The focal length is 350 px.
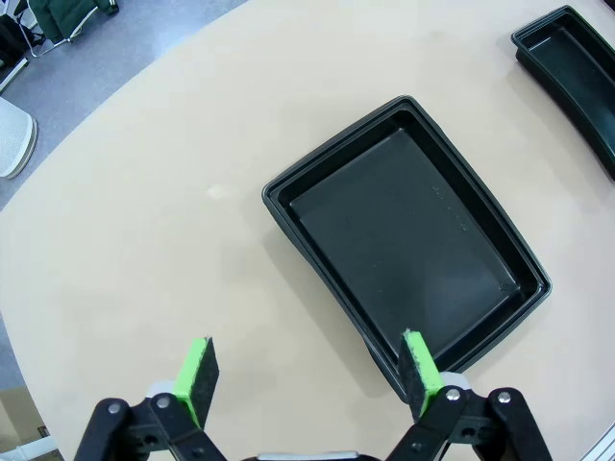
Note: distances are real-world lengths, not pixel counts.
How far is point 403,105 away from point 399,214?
8.5 centimetres

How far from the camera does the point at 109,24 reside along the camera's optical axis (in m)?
1.436

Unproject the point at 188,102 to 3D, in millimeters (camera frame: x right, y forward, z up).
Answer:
(-115, 306, 129)

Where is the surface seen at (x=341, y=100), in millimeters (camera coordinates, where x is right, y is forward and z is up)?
(30, 287, 118)

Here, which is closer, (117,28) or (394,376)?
(394,376)

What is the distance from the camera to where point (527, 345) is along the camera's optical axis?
9.23 inches

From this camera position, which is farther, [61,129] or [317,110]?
[61,129]

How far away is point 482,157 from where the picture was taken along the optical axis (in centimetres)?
26.5

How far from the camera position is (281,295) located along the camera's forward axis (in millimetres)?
266

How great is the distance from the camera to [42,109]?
1.391 meters

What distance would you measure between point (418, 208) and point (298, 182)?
0.095 m

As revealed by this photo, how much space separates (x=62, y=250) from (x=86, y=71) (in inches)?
65.02

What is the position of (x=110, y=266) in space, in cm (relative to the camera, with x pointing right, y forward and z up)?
(-18.5, 28.8, -2.9)

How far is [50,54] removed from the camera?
1466 mm

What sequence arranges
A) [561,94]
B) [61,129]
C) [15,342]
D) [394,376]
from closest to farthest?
[394,376]
[561,94]
[15,342]
[61,129]

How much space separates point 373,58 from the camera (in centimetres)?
29.1

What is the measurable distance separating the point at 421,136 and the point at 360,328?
0.153 m

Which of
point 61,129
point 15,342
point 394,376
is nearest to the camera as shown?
point 394,376

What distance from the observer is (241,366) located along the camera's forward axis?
0.260 metres

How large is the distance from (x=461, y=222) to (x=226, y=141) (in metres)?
0.210

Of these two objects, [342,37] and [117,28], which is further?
[117,28]

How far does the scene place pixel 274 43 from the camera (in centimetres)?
30.6

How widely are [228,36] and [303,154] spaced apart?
0.541 feet
